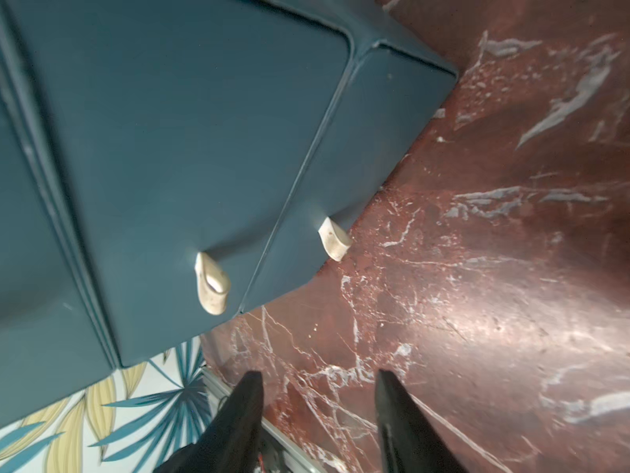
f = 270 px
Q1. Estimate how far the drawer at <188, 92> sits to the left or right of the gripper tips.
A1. Left 3.0 centimetres

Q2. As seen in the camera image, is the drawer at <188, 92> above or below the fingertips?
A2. Above

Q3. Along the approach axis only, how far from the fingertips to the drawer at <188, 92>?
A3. 0.6 centimetres

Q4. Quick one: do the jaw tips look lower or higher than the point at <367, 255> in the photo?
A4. Lower

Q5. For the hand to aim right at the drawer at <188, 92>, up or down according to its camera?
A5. Up

